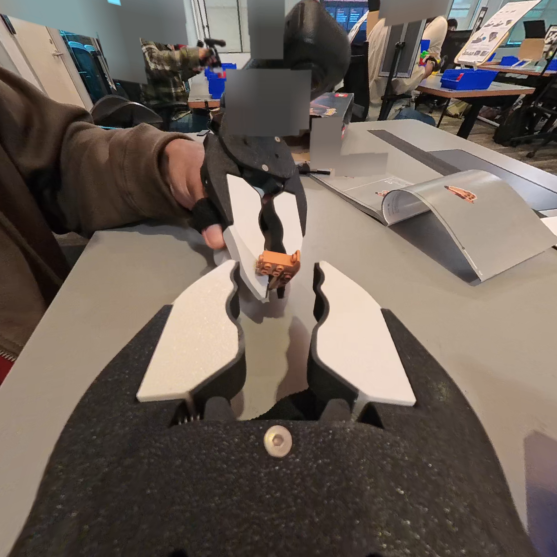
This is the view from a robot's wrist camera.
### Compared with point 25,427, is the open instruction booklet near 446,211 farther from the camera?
Yes

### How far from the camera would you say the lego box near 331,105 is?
49.6 centimeters

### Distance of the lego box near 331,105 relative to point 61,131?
47.2 centimeters

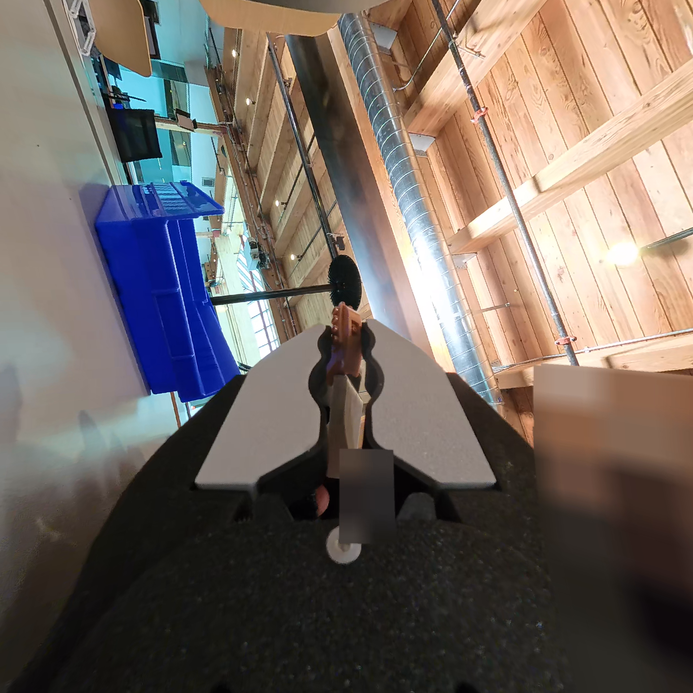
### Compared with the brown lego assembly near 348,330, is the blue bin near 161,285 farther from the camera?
Yes

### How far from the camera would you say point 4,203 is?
9.8 centimeters

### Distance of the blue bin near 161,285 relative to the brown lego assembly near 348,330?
22.6 centimeters

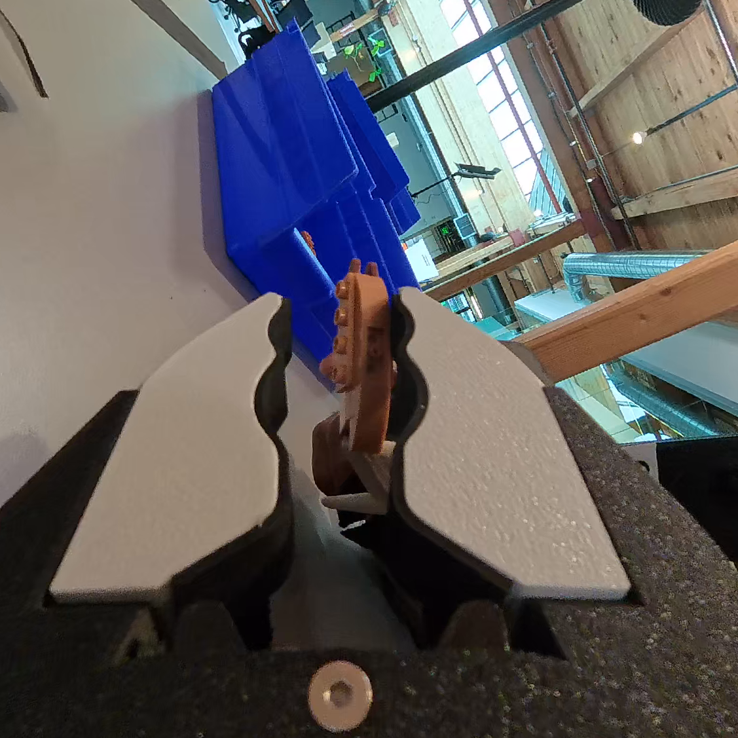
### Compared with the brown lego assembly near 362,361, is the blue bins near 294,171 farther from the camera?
Yes

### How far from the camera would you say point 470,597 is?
6.9 centimeters

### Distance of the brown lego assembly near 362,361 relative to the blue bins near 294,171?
25.7 centimeters

